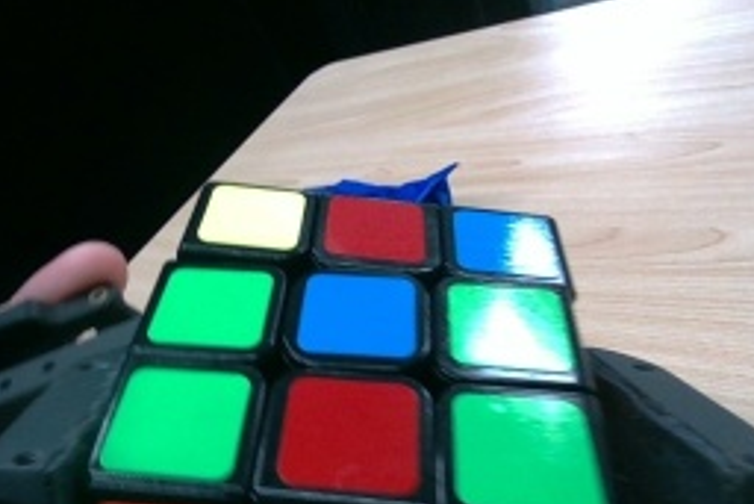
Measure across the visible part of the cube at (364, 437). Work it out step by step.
Physical size ~ 5.4 cm
Edge pixels: (109, 411), (604, 463)
Size in pixels = sqrt((604 - 109)**2 + (463 - 411)**2) = 498 px
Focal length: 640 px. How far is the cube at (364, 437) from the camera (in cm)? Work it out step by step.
Distance from the camera = focal length * physical size / size in pixels = 640 * 5.4 / 498 = 6.9 cm
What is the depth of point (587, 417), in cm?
7.2
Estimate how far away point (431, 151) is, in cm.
42.3
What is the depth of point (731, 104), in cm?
31.3
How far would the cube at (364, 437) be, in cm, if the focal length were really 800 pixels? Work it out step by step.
Distance from the camera = focal length * physical size / size in pixels = 800 * 5.4 / 498 = 8.7 cm
